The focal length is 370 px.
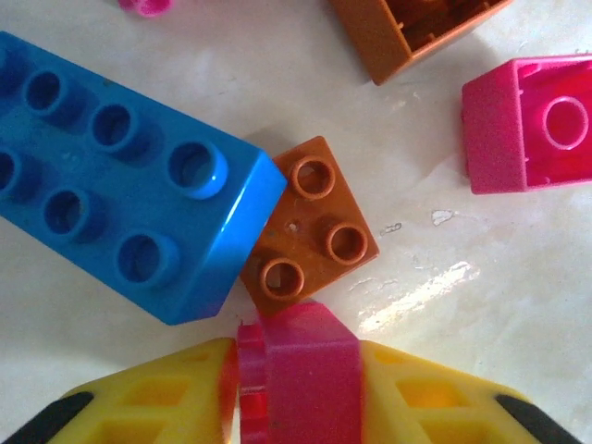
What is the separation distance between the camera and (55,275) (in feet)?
0.302

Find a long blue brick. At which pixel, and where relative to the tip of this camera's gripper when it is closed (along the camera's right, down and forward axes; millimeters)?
[120,176], offset (-29, -42, -34)

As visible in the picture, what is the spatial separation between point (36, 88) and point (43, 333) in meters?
0.062

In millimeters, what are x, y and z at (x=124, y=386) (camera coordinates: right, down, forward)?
(-30, 30, 66)

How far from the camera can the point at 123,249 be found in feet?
0.183

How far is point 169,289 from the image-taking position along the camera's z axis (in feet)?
0.185

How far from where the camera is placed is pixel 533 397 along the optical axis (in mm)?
116

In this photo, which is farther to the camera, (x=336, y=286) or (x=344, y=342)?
(x=336, y=286)

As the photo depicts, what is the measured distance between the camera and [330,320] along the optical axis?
8.5 cm

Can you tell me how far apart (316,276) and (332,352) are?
1.8 centimetres

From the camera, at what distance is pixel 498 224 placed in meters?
0.112

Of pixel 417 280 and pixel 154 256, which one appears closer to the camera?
pixel 154 256

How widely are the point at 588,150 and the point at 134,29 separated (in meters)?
0.120

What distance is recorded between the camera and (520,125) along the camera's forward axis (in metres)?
0.087

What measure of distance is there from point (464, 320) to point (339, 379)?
0.061 metres

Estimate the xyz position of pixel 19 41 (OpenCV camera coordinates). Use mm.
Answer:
(-53, -36, 70)

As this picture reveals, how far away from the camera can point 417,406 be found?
2.86 inches

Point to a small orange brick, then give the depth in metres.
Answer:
[314, 222], 0.082 metres

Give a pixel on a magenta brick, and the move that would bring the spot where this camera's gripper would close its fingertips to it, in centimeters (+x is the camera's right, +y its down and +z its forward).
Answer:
(305,341), offset (0.2, -1.2, -2.3)

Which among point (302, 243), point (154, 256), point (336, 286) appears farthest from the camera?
point (336, 286)
